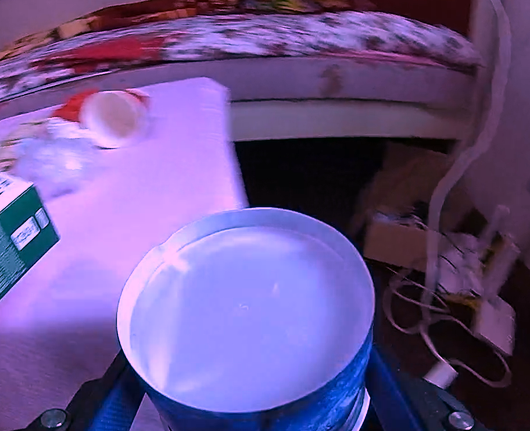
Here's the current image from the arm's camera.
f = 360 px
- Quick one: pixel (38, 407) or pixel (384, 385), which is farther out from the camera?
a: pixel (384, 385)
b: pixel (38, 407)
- b
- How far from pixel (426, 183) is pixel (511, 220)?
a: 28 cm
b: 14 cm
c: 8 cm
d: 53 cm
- a
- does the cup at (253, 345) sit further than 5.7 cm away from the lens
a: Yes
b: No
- a
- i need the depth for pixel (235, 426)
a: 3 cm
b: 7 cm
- b
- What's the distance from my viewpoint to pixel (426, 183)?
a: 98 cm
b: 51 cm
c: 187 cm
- a
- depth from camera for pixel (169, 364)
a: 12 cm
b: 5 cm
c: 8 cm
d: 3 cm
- c
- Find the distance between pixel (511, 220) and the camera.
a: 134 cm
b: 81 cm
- b
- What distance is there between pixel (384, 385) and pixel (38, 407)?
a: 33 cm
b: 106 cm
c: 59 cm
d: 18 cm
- a
